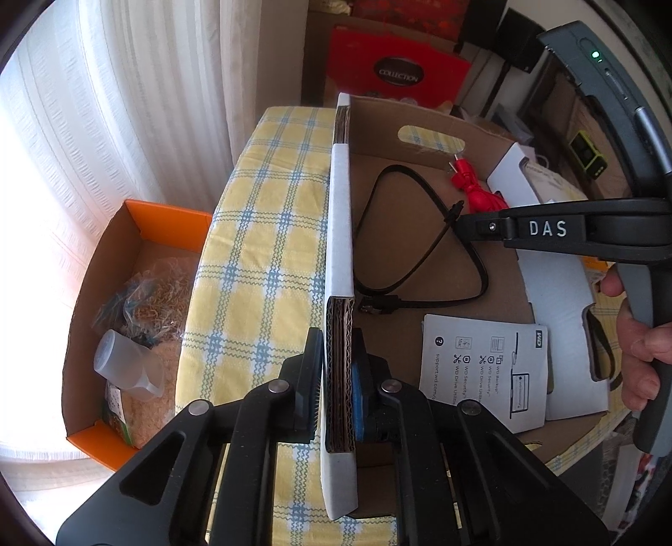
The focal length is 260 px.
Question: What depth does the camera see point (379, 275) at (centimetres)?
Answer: 16.8 cm

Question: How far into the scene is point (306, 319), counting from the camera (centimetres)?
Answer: 15.2 cm

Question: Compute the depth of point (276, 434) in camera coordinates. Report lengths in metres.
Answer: 0.065 m

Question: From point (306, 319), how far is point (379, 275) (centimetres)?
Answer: 5.5 cm

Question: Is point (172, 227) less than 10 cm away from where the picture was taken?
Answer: no

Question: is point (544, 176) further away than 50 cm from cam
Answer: no

